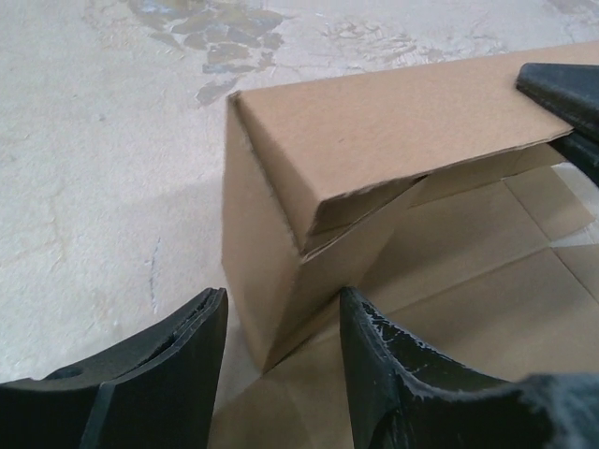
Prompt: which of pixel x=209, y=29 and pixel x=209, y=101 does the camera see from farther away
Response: pixel x=209, y=29

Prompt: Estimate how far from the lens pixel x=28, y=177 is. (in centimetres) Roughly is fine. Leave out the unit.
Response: 18

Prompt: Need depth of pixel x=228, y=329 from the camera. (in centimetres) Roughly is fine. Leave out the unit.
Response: 17

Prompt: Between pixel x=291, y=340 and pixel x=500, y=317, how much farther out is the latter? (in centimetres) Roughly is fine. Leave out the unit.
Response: 4

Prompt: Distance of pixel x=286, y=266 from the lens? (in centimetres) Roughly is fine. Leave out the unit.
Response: 11

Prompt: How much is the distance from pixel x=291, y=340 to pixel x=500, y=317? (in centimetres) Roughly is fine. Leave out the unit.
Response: 11

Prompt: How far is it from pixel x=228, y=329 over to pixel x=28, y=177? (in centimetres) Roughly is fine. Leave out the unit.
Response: 12

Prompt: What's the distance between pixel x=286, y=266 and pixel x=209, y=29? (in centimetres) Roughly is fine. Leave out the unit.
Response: 22

